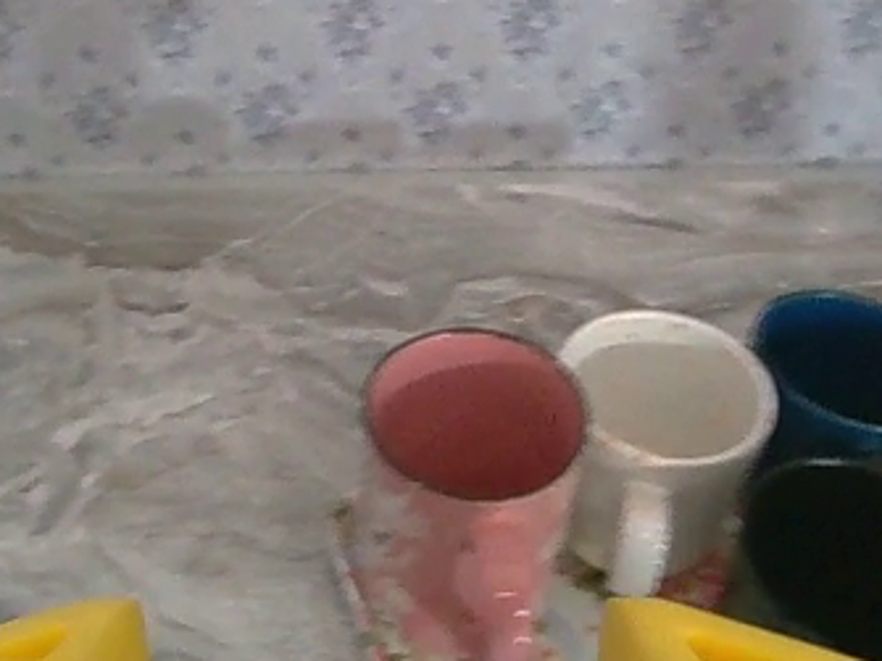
Prompt: Would a sideways shift to the camera's left take the gripper toward or away from the cream glazed ceramic mug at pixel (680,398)?
Response: Away from.

Prompt: With the camera held level facing north, which way from centre lies the cream glazed ceramic mug, west or east?
Response: East.

